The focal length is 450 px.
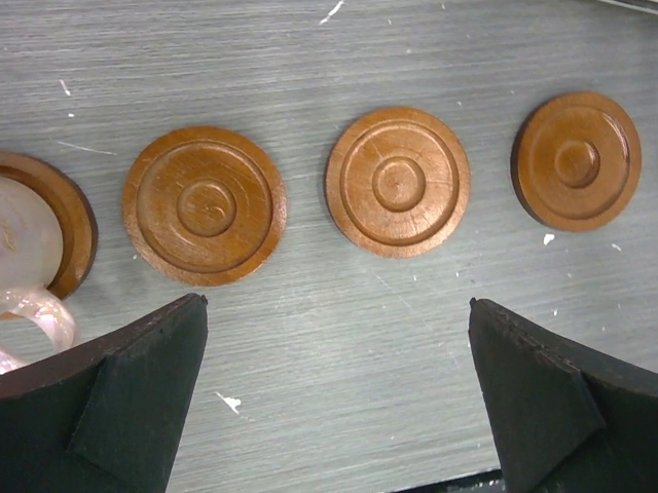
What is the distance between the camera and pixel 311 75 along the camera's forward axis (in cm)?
31.6

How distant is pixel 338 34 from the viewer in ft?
1.04

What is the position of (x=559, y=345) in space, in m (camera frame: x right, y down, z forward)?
(0.051, 0.022, 0.096)

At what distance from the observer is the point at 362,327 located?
0.34 meters

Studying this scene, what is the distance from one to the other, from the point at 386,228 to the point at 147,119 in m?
0.18

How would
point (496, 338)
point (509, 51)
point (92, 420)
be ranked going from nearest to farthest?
point (92, 420), point (496, 338), point (509, 51)

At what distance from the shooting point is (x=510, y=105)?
33.9 centimetres

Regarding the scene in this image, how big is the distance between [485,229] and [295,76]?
18.5 centimetres

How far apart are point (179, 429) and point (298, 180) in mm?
221

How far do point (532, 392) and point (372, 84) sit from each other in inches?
10.69

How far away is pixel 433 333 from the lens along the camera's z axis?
0.35 metres

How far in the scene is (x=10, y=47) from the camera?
28.9cm

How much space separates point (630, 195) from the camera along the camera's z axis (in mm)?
349

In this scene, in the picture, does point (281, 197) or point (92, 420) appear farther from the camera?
point (281, 197)

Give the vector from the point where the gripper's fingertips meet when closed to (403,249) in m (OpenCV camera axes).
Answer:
(0.053, -0.017, 0.179)

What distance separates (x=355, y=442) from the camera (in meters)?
0.35

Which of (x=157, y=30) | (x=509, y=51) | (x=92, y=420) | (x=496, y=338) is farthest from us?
(x=509, y=51)

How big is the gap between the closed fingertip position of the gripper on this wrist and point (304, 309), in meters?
0.19

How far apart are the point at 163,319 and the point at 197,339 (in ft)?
0.08

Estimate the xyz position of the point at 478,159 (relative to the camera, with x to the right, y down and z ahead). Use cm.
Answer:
(11.6, -6.7, 34.0)

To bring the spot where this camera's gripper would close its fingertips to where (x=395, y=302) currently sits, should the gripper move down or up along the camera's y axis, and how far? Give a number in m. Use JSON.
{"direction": "down", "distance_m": 0.024}

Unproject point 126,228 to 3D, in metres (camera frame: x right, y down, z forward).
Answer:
(-0.135, -0.012, 0.300)

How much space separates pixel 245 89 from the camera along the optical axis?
311 mm

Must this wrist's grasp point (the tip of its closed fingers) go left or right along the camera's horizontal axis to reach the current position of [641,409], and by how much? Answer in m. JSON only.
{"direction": "right", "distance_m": 0.042}

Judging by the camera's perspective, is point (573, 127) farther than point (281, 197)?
Yes

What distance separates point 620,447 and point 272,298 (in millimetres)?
276

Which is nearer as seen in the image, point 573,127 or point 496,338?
point 496,338
